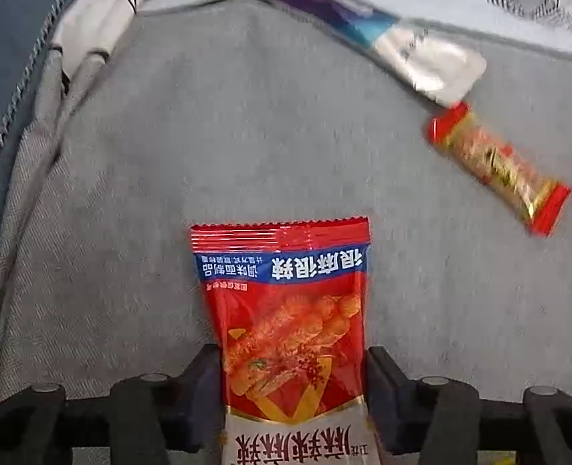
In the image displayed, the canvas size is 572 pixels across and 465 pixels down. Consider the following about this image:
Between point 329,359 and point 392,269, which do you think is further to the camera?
point 392,269

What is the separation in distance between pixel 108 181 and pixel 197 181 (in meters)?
0.040

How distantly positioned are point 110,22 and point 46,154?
0.091 metres

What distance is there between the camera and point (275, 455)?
145 mm

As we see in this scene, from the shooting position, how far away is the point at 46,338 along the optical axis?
0.174 m

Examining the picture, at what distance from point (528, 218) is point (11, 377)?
0.736ft

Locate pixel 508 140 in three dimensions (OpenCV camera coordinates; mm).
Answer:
(108, -45, 222)

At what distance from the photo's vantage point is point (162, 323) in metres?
0.179

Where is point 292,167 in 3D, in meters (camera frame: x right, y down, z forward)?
(0.003, -0.028, 0.212)

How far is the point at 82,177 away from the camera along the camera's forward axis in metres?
0.210

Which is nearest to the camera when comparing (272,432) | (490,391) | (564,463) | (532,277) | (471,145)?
(564,463)

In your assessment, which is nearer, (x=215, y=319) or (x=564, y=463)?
(x=564, y=463)

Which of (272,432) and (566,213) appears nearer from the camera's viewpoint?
(272,432)

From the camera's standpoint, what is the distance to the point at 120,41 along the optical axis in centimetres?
25.0

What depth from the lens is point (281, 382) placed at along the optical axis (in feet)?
0.497

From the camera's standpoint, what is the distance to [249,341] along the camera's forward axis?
160 mm

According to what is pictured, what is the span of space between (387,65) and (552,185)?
9.8 centimetres

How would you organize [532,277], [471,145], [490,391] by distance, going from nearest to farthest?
[490,391] < [532,277] < [471,145]

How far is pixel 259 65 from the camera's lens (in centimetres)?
23.9

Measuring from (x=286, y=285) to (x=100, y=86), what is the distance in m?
0.150

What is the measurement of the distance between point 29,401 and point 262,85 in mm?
186

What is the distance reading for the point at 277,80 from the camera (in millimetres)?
235

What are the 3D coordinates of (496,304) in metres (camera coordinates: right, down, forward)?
(0.084, 0.029, 0.185)
